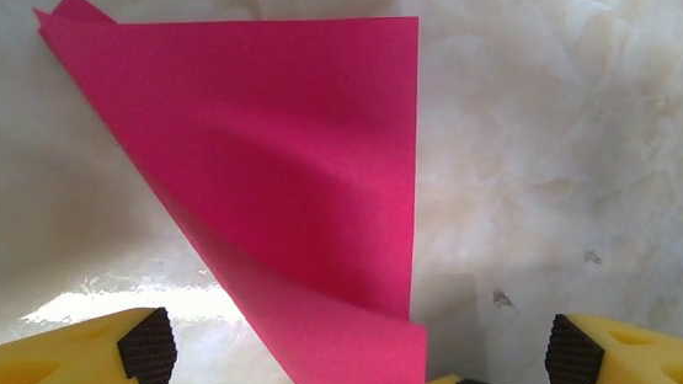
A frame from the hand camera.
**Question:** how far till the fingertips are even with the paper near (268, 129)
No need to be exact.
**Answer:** ~4 cm

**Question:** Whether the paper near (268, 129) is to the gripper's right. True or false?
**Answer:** false

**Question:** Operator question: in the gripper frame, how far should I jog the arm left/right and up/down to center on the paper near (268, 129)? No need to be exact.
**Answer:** 2 cm left; 3 cm up

